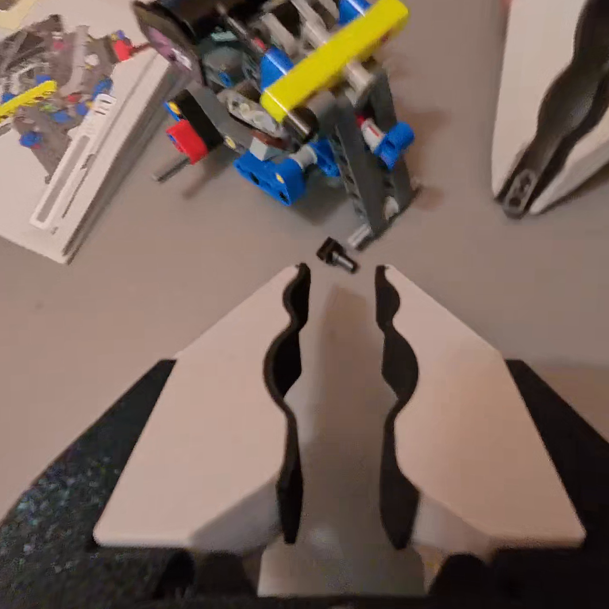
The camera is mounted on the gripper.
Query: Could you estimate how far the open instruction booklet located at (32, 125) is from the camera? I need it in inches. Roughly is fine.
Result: 8 inches.
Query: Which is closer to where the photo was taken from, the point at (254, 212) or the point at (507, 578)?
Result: The point at (507, 578).
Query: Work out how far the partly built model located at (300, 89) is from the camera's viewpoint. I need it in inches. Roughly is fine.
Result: 5 inches.
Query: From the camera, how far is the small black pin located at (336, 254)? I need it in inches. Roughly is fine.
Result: 7 inches.
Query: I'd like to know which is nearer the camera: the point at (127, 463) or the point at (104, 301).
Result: The point at (127, 463).
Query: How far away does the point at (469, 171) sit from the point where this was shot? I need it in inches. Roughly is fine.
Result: 7 inches.
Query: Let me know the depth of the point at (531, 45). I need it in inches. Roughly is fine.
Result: 6 inches.
